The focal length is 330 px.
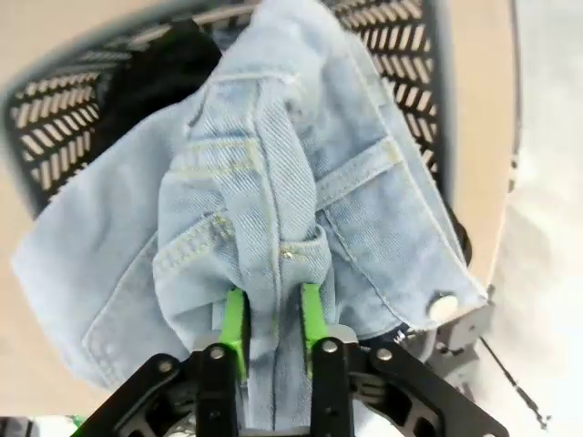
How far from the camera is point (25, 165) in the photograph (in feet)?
0.405

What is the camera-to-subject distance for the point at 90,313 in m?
0.132

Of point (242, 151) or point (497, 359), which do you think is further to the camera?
point (497, 359)

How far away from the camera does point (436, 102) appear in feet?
0.506

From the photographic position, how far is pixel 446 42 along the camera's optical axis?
0.428 ft

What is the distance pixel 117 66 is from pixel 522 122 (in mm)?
1639

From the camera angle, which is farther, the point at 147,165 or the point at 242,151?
the point at 147,165

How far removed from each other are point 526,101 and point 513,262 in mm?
838

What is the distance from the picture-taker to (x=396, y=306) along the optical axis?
14.6cm

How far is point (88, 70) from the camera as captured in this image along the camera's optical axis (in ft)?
0.540

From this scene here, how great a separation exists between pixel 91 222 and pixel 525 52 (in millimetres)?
1663

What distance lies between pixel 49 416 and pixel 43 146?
1.913 ft

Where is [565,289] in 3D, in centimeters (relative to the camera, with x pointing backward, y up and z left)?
(-113.6, -29.0, -127.4)

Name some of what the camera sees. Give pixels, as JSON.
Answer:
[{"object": "black garment", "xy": [155, 73]}]

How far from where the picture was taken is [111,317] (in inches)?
5.40

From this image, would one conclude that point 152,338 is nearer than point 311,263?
No

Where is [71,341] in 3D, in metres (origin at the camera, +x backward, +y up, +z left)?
(-0.130, -0.057, 0.108)

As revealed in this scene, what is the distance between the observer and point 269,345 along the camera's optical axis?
0.131m
